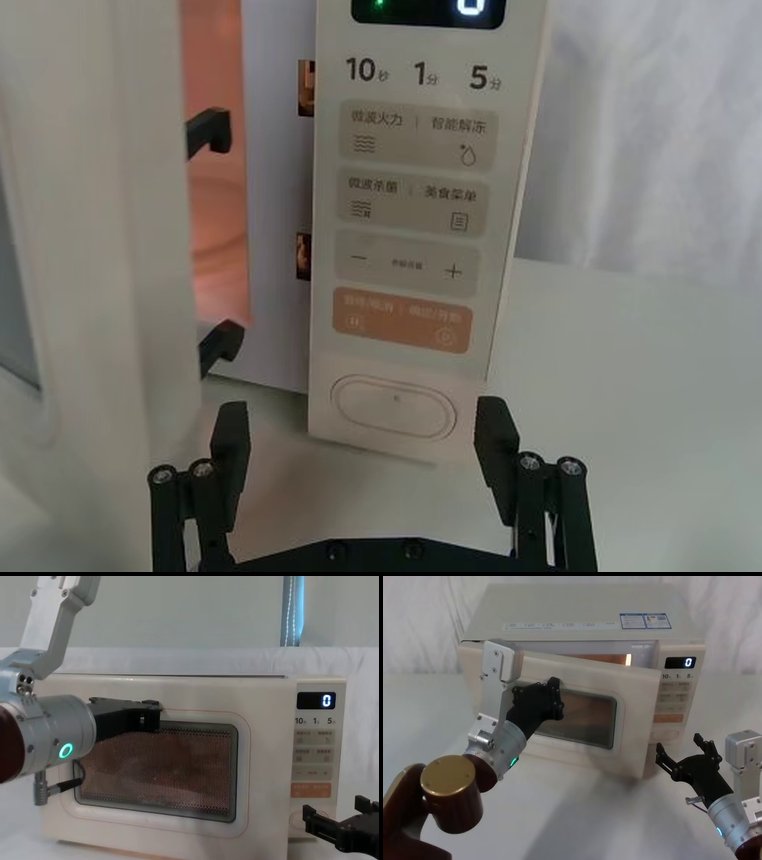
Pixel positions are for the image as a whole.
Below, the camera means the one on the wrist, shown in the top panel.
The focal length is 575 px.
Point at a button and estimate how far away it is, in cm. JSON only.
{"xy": [395, 408], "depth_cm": 26.1}
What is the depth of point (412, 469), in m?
0.284
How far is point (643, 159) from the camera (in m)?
0.531
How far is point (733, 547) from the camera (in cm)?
25.1
